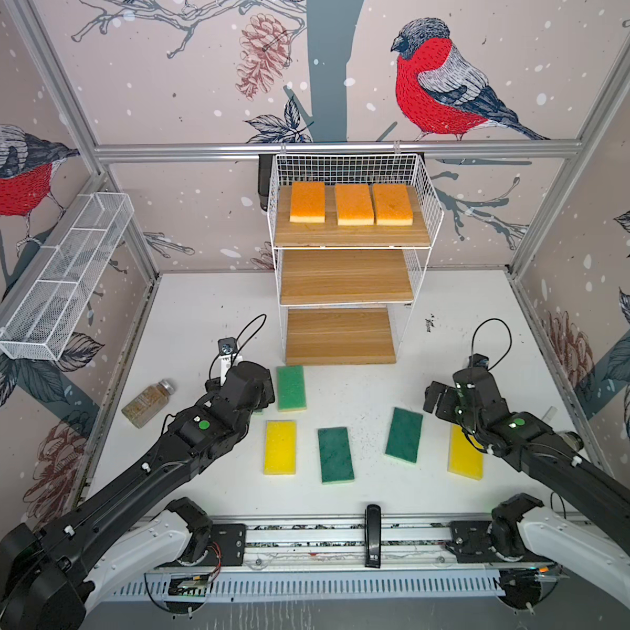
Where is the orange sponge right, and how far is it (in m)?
(392, 206), 0.747 m
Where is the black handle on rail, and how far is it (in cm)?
(372, 515), 75.0 cm
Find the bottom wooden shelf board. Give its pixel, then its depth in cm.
(315, 337), 106.0 cm
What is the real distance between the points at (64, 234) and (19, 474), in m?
0.48
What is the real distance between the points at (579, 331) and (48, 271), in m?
1.23
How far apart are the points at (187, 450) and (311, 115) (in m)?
0.78
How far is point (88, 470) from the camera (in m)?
0.89
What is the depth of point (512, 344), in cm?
69.8
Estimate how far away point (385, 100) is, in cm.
89.2
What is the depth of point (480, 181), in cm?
104.0
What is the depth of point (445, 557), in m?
0.73
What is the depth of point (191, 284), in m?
1.22
